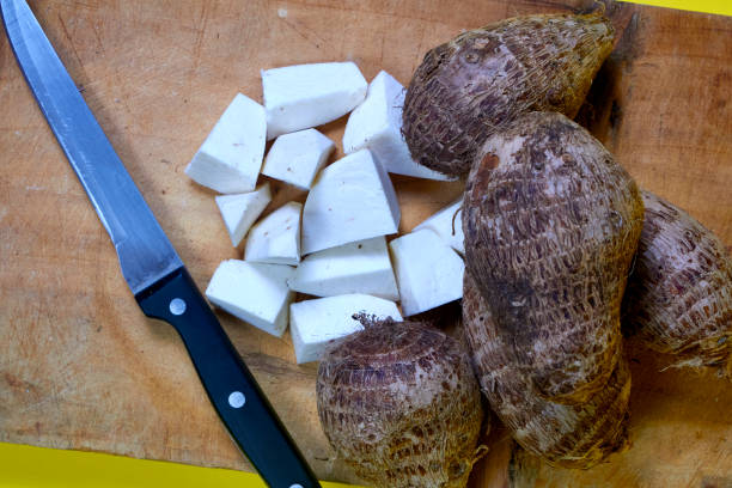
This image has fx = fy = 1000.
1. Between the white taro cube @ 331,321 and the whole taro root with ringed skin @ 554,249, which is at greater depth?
The white taro cube, it's more distant.
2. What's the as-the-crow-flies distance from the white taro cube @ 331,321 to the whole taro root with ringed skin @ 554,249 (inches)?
Roughly 3.9 in.
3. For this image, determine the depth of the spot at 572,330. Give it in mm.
Depth: 298 mm.
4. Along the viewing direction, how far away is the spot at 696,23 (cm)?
The camera is 37.5 cm from the spot at 696,23.
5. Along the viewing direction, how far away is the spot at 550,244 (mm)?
Around 299 mm.
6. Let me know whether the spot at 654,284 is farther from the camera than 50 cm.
No
